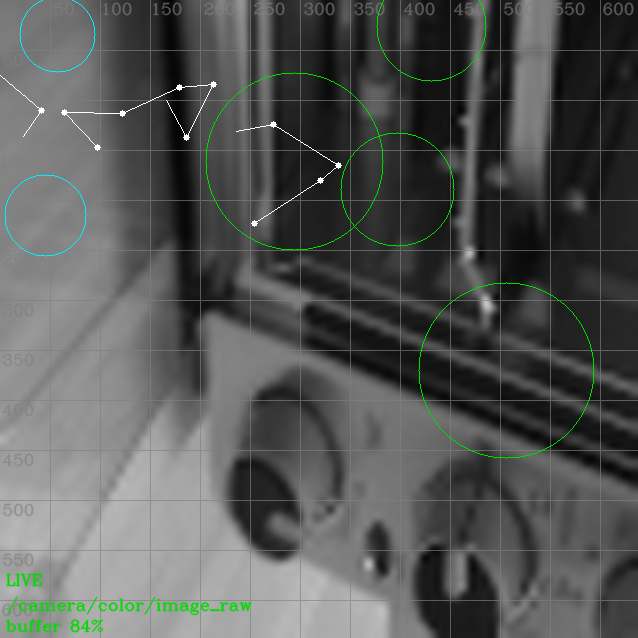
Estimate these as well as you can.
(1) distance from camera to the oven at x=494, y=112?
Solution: 317 mm
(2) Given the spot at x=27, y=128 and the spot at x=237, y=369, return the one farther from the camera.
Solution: the spot at x=237, y=369
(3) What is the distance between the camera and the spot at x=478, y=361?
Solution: 301 mm
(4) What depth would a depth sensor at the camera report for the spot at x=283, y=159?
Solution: 339 mm
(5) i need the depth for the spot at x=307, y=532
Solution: 312 mm
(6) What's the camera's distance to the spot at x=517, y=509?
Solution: 301 mm
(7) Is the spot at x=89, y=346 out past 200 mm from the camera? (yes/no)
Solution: yes
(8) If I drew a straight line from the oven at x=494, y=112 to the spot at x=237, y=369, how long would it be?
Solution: 109 mm
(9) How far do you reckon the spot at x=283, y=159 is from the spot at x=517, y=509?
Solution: 121 mm
